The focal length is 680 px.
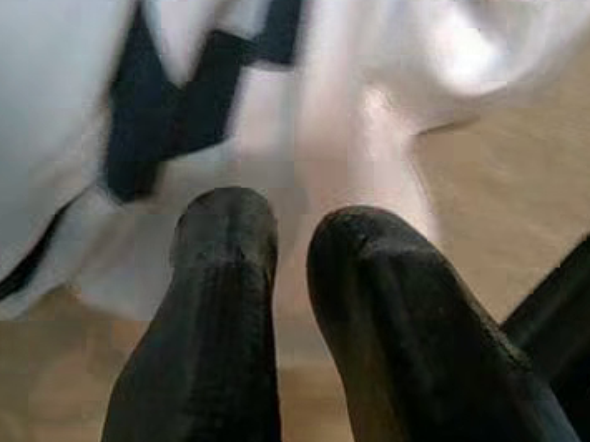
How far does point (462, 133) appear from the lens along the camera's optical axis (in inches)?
6.86

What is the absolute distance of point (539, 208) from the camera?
0.648 feet

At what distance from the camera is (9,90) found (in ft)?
0.43

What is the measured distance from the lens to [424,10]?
0.458 ft

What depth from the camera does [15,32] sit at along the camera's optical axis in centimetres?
12.4

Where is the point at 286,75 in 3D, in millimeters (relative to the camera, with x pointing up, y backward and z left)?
(31, -142, 2)

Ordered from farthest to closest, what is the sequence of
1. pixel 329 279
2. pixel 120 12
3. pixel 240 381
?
pixel 120 12 → pixel 329 279 → pixel 240 381

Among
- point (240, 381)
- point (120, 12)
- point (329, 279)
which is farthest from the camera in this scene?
point (120, 12)

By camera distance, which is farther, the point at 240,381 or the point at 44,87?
the point at 44,87

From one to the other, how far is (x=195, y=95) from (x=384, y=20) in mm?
43

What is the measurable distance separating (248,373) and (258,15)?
0.09m

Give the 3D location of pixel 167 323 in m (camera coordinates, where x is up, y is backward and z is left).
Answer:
(-0.010, -0.069, 0.013)

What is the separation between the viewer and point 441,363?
0.215 feet

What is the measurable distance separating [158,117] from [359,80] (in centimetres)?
4.5

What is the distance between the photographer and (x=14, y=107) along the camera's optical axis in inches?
5.23

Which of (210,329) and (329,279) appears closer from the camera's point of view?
(210,329)

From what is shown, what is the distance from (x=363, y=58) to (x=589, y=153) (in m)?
0.08

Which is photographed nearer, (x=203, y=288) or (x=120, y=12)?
(x=203, y=288)

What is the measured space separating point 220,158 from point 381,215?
0.205 feet

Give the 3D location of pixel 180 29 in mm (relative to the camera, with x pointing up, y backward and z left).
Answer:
(39, -131, 23)

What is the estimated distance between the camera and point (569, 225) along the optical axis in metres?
0.21

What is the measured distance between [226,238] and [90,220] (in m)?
0.08

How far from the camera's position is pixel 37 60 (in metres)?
0.13
